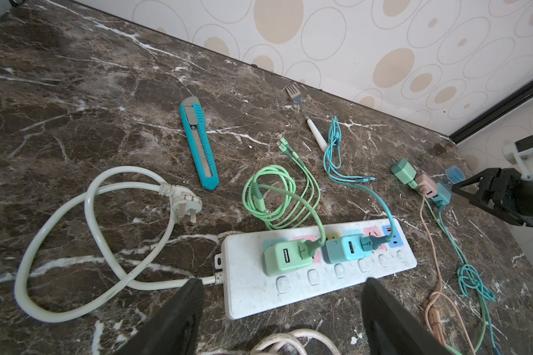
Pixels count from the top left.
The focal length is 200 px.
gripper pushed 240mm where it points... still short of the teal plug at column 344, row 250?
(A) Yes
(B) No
(B)

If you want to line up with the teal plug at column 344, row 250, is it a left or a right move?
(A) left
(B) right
(B)

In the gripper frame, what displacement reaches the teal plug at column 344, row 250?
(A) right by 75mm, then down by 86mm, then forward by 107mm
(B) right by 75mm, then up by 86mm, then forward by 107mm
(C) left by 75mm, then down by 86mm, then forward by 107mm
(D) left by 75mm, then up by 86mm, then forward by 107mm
(A)

